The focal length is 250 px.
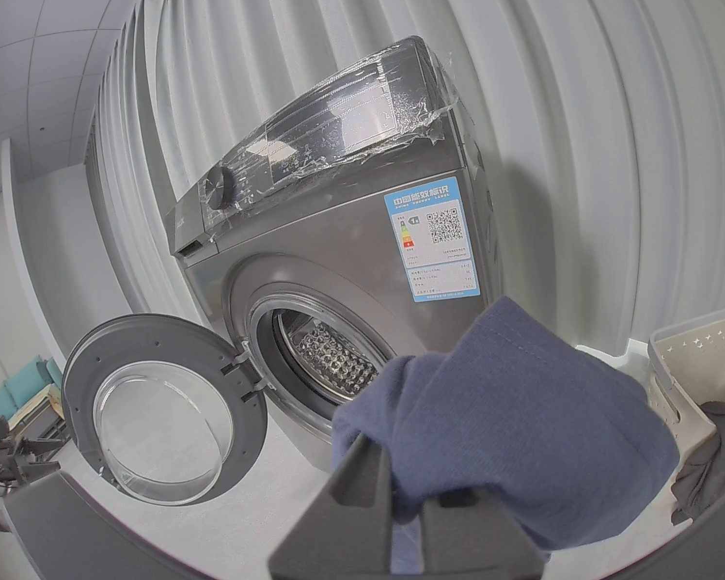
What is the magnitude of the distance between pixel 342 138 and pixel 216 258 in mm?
322

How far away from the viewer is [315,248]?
288 millimetres

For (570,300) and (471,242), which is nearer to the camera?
(471,242)

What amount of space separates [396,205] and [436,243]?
0.050 meters

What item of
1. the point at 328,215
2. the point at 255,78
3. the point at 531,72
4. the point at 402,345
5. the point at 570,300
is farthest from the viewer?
the point at 255,78

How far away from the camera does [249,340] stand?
0.493 m

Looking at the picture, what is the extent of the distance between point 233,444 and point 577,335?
1104 mm

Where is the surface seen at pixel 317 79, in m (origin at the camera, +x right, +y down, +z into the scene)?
(-0.172, -0.685, 0.669)

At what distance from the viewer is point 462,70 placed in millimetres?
508

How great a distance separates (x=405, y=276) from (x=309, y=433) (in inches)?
20.48

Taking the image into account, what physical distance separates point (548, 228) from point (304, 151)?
668mm

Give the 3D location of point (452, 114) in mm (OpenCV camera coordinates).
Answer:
(71, -145, 170)

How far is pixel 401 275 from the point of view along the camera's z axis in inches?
9.81

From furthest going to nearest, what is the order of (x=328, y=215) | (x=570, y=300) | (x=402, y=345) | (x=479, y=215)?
(x=570, y=300) → (x=402, y=345) → (x=328, y=215) → (x=479, y=215)

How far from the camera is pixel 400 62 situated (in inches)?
6.16

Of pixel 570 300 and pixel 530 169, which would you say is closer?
pixel 530 169

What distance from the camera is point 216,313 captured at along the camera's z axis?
518 millimetres

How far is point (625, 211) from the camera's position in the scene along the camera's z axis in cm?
43.5

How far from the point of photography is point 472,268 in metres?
0.211

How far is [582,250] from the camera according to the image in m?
0.606

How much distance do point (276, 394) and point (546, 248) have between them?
82.6 cm

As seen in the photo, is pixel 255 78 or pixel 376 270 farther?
pixel 255 78

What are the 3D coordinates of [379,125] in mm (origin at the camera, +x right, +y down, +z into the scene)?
(11, -136, 183)
